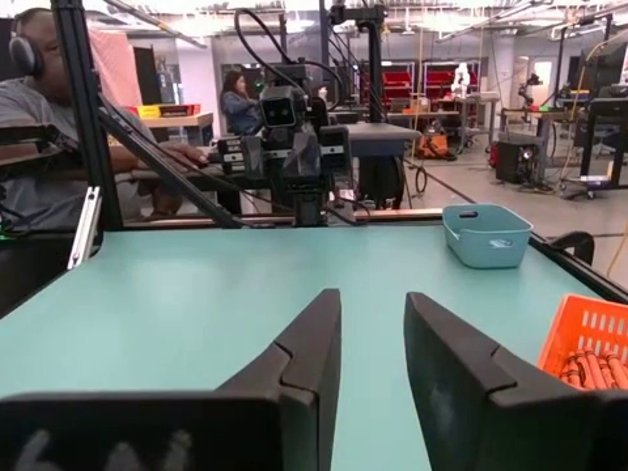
Camera distance of the point at (x=46, y=177) in cm? Just the number.
=> 79.6
Camera-to-point at (x=471, y=29) range in cm? Just the number.
=> 429.1
how far away is the point at (x=314, y=450) from the camera in this shot
In cm, please. Just the number.
=> 6.2
How far away from the viewer does the point at (x=199, y=242) sit in cm? Just the number.
=> 74.1
I'd like to know which is nearer the camera: the point at (x=58, y=279) or the point at (x=117, y=71).
=> point at (x=58, y=279)
Tell me the distance between the camera and the point at (x=517, y=33). In cm, please. Just the number.
=> 425.8
Estimate the real-world distance between the point at (x=517, y=33) and the point at (x=117, y=71). In cm, please. Just the number.
=> 381.6
